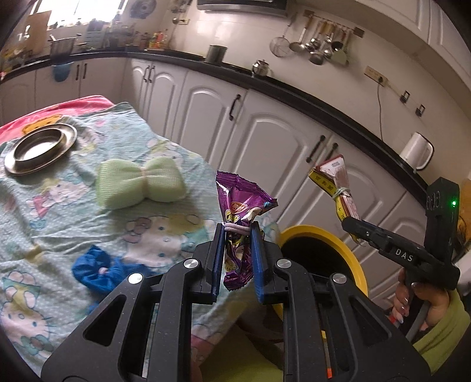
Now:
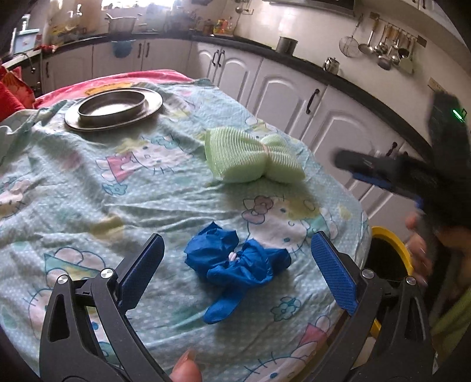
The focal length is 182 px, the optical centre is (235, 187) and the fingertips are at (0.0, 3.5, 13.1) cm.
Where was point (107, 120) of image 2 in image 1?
[34, 163]
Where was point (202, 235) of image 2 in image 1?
[85, 255]
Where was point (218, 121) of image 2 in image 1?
[121, 148]
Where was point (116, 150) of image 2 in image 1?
[39, 190]
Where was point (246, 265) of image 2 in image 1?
[110, 277]
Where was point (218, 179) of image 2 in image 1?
[105, 207]
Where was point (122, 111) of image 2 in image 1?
[44, 152]
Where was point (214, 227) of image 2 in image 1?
[93, 248]
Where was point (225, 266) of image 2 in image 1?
[93, 278]
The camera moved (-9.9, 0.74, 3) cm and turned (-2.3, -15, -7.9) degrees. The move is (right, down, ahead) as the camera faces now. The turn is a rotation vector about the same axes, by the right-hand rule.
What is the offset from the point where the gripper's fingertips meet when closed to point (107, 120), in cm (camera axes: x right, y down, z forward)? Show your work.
In image 1: (34, 163)
Lens distortion: too large to triangulate
Estimated depth ~ 21.4 cm
Right of the camera ~ -19.6 cm
Down from the camera ~ -10.2 cm
Offset = (right, down, depth) - fingertips = (-19.6, -10.2, 21.4) - (0.0, 3.5, 13.1) = (-19.6, -13.7, 8.3) cm
Between the fingers? no
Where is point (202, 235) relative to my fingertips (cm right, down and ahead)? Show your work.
In image 1: (85, 255)
Lens distortion: too large to triangulate
Estimated depth ~ 13.6 cm
Right of the camera ~ -2.6 cm
Down from the camera ~ 3.7 cm
Offset = (right, down, depth) - fingertips = (-2.6, 3.7, 13.6) - (0.0, 3.5, 13.1) = (-2.6, 0.2, 0.5) cm
Between the fingers? maybe
